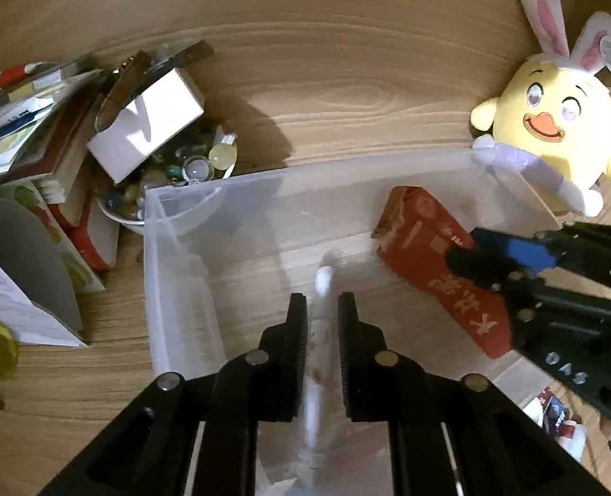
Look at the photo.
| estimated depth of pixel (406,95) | 0.255 m |
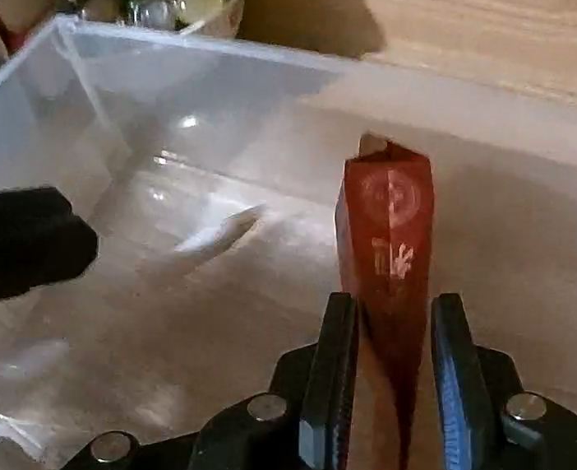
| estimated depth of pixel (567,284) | 0.172 m |
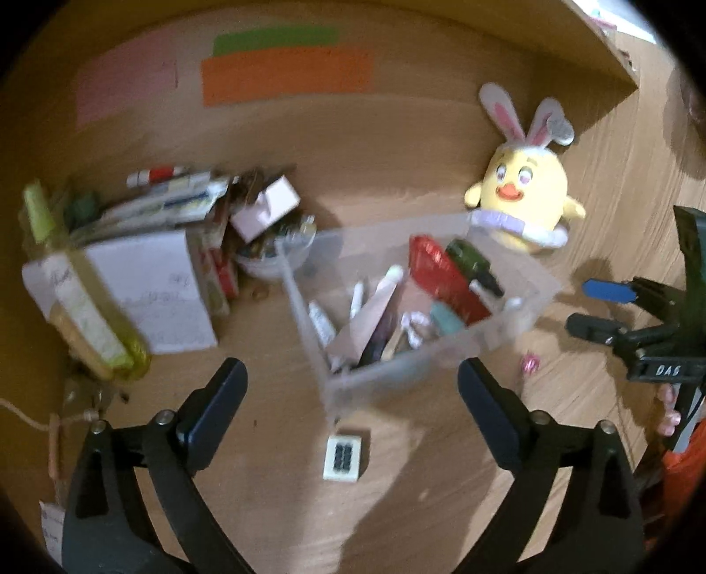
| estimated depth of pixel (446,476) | 0.166 m |
